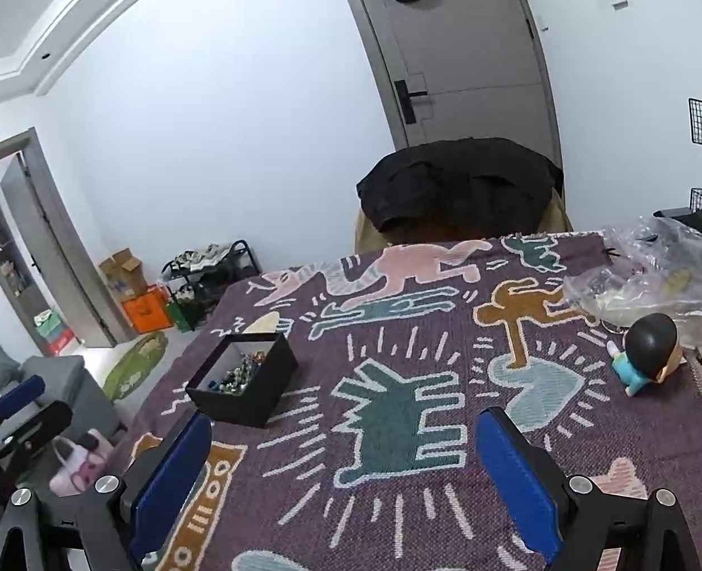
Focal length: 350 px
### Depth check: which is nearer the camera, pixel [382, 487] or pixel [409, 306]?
Pixel [382, 487].

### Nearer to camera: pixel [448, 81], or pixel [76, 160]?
Pixel [448, 81].

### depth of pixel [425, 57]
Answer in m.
1.41 m.

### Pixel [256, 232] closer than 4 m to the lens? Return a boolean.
True

